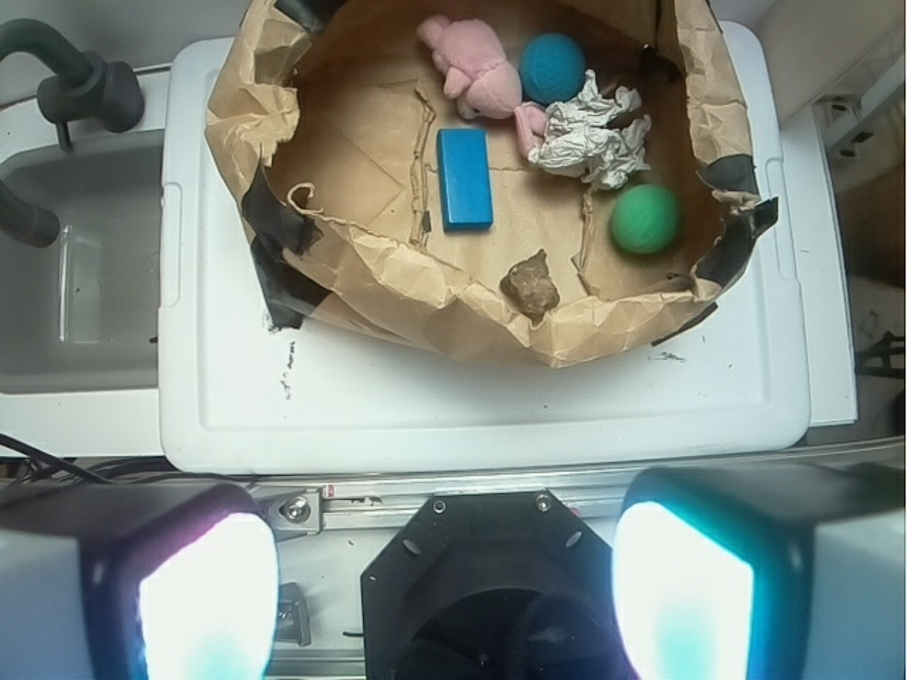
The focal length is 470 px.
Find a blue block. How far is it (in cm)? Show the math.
Pixel: (462, 179)
Edges: (440, 182), (489, 177)
Size in pixels = sqrt((489 - 440)^2 + (182 - 177)^2) = 49 px
Actual size ≈ 3.1 cm
Distance = focal length * actual size / size in pixels = 470 * 3.1 / 49 = 29.7 cm
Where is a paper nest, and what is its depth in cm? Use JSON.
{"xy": [593, 139], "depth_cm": 26.3}
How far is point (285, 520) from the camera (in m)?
0.294
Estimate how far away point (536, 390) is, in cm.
29.7
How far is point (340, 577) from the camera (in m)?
0.294
